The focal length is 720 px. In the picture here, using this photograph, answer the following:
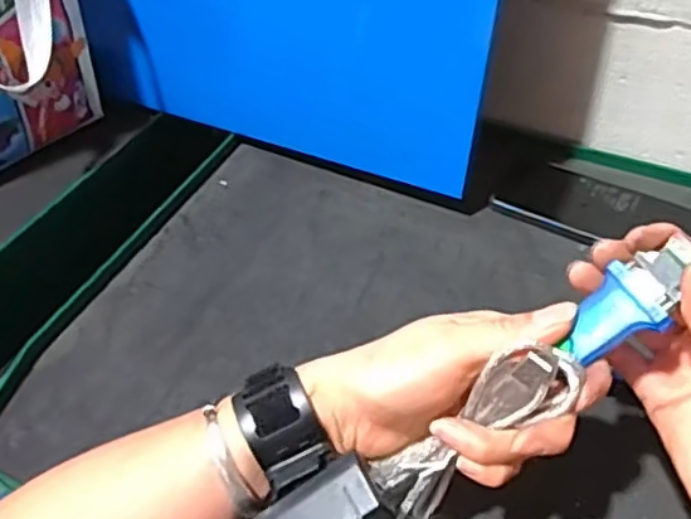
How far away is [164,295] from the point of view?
0.52 m

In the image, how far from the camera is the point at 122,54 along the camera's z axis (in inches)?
25.89

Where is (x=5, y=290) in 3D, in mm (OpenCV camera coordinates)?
(-274, 25, 569)

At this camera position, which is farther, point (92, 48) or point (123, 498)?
point (92, 48)

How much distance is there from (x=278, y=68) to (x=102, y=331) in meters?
0.40

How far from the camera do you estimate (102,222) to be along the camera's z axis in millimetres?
677

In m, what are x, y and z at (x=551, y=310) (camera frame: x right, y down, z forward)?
(0.094, 0.023, 0.335)

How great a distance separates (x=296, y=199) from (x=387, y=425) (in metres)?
0.30

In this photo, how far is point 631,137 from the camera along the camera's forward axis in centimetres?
64.2

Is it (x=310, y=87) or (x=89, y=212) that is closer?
(x=89, y=212)

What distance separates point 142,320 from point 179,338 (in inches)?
1.20

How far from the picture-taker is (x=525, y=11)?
24.23 inches

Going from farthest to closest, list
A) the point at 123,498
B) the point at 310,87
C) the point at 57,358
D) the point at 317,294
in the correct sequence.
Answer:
the point at 310,87 > the point at 317,294 > the point at 57,358 > the point at 123,498

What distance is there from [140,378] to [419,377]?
0.724 ft

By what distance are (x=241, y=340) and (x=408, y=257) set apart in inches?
5.84

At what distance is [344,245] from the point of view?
0.57 meters

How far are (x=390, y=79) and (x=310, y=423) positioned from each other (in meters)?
0.56

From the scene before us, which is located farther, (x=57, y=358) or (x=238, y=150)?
(x=238, y=150)

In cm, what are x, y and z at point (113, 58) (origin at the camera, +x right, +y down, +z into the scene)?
(-21.6, -18.6, 65.7)

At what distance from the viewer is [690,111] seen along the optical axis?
1.989ft

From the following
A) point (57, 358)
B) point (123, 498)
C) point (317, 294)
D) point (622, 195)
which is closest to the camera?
point (123, 498)

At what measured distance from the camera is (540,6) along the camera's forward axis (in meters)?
0.61

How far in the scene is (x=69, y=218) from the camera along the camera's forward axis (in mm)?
613
